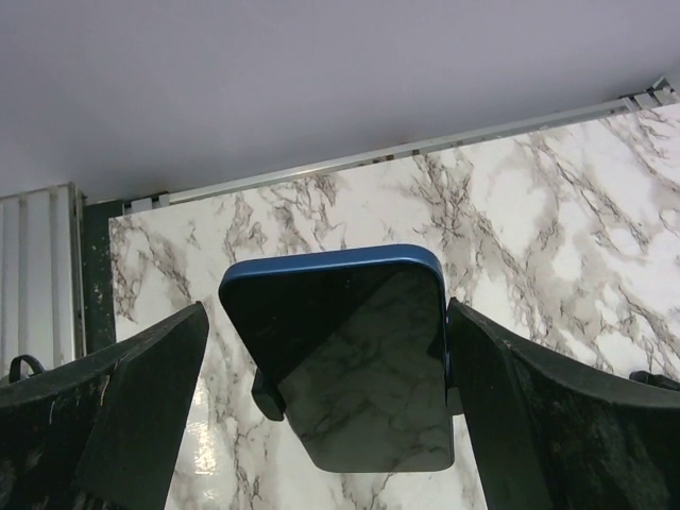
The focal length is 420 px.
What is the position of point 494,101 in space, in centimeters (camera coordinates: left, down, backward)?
(-18.3, -18.7, -49.9)

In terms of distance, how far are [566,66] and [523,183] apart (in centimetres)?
15.3

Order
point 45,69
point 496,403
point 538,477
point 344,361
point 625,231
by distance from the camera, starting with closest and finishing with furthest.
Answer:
point 538,477 < point 496,403 < point 344,361 < point 45,69 < point 625,231

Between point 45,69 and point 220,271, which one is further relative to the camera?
point 220,271

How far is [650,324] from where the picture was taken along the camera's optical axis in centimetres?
40.3

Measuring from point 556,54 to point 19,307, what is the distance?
0.61 metres

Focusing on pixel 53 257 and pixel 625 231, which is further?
pixel 625 231

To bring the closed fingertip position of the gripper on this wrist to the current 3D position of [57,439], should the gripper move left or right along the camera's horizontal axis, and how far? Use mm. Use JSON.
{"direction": "left", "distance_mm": 44}

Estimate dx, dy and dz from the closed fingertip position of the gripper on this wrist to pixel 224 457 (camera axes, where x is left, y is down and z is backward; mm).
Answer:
(92, 147, -196)

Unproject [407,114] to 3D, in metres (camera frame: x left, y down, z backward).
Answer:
(-0.074, -0.164, -0.476)

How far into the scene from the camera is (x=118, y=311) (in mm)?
389

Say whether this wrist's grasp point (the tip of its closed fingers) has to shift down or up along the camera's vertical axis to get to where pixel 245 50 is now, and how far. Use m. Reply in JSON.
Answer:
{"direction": "up", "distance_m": 0.194}

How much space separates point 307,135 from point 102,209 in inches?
9.33

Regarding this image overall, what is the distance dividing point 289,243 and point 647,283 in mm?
367

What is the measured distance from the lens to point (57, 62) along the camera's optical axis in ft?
1.03

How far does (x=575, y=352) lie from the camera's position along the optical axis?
390 millimetres

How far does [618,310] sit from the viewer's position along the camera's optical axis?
0.41m

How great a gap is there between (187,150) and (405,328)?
1.229ft

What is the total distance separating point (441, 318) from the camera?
0.439ft

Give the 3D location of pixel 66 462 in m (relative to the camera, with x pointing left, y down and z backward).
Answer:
(0.050, 0.037, -0.074)

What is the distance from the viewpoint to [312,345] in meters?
0.14

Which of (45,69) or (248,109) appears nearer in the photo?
(45,69)

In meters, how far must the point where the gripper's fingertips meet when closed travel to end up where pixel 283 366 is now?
0.03

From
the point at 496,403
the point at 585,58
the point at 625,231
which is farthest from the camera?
the point at 585,58

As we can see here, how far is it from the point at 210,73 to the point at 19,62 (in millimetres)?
137

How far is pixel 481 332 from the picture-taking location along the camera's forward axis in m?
0.11

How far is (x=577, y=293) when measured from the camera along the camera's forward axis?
41.3 centimetres
